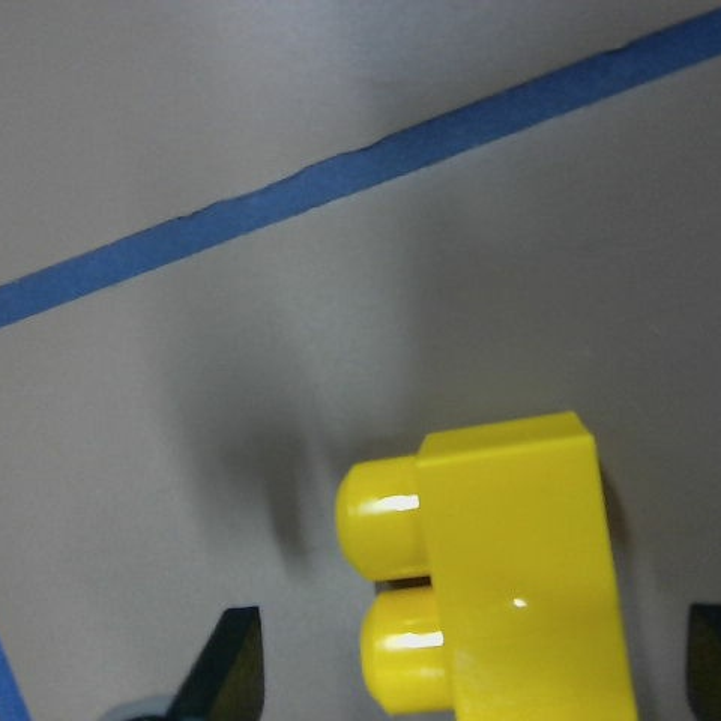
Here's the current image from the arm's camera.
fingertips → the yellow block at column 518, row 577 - 0.034 metres
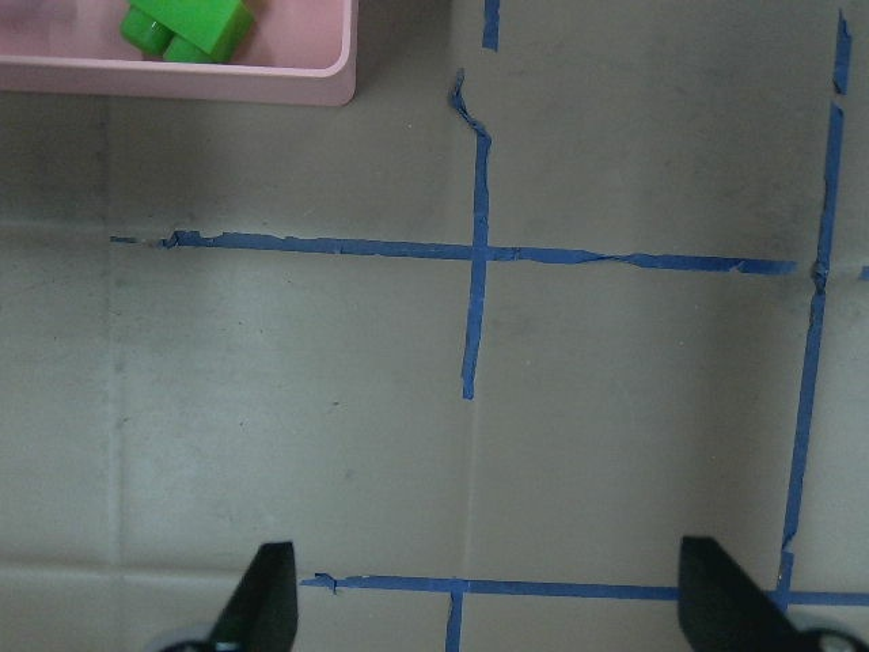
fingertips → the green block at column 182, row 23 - 0.366 metres
